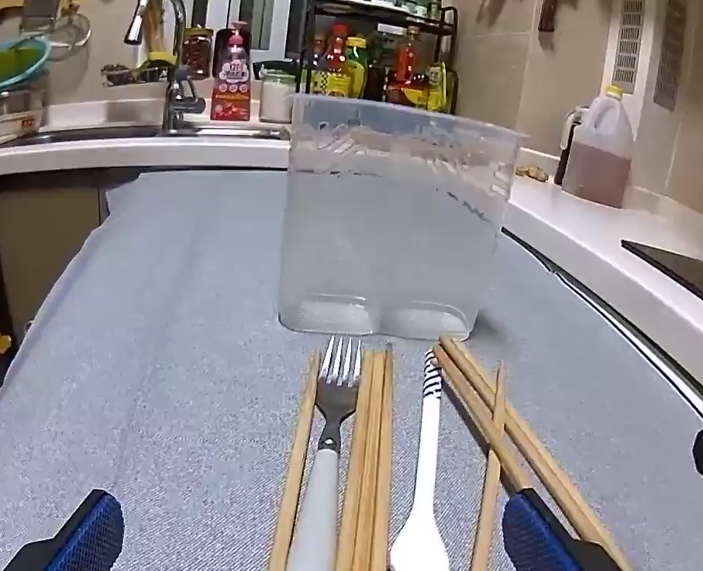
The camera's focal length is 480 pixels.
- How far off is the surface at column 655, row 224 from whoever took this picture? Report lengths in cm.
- About 81.1 centimetres.
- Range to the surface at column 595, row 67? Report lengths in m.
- That's 0.922 metres.
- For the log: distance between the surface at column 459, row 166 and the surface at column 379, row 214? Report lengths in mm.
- Straight line: 60 millimetres.
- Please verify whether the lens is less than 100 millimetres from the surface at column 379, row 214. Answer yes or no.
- No.
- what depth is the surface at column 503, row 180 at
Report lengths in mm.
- About 300 millimetres from the camera.
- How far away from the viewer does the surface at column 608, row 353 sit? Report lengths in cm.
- Maybe 35.7 centimetres.
